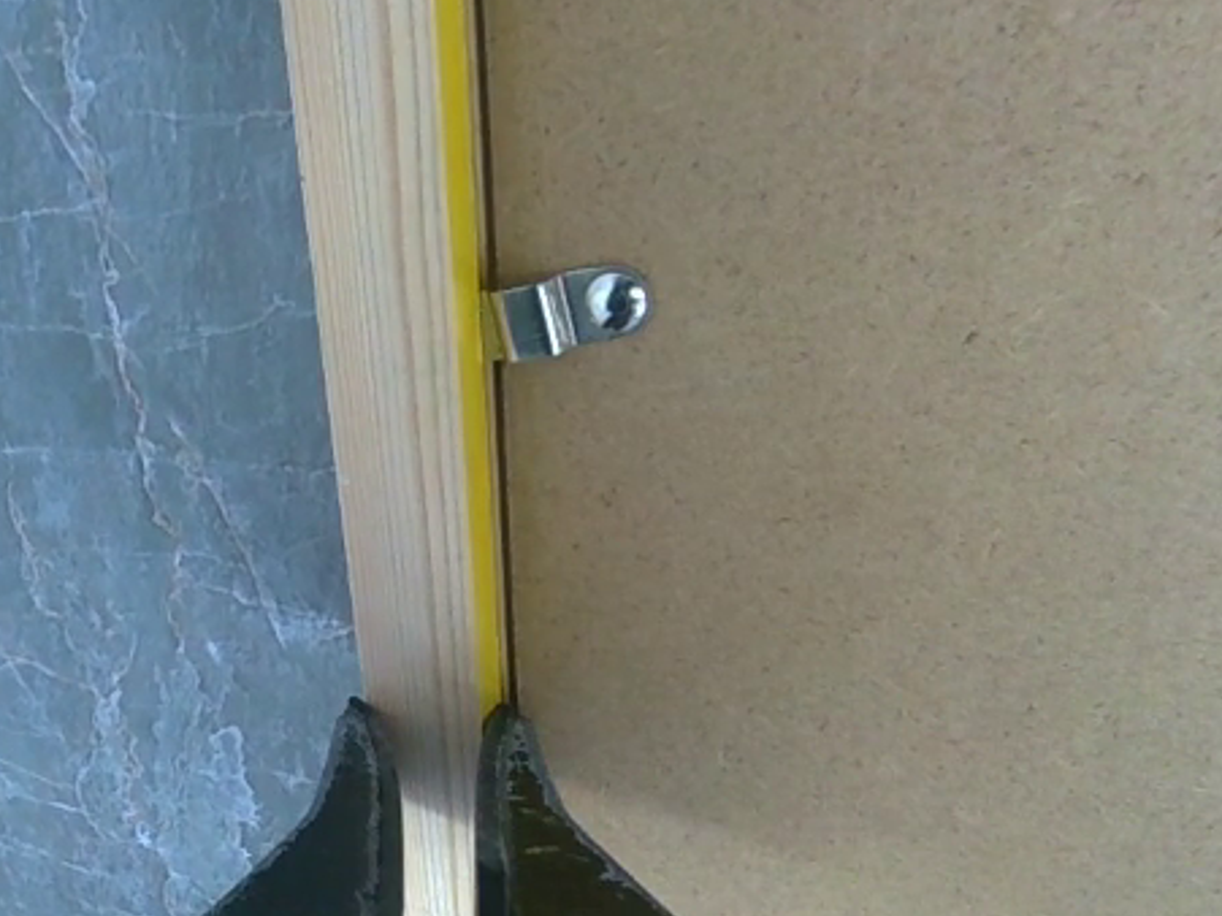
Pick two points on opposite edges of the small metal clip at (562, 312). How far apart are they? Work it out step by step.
Real span: about 1.6 cm
Edge pixels: (495, 332), (646, 289)
Span in pixels = sqrt((646 - 495)^2 + (332 - 289)^2) = 157 px
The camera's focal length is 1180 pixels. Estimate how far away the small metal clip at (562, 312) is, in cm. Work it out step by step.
Depth = focal length * real span / span in pixels = 1180 * 1.6 / 157 = 12.0 cm
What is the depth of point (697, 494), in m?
0.132
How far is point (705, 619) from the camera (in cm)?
13.9
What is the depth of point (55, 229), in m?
0.149
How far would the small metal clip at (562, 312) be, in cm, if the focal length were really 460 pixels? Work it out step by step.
Depth = focal length * real span / span in pixels = 460 * 1.6 / 157 = 4.7 cm
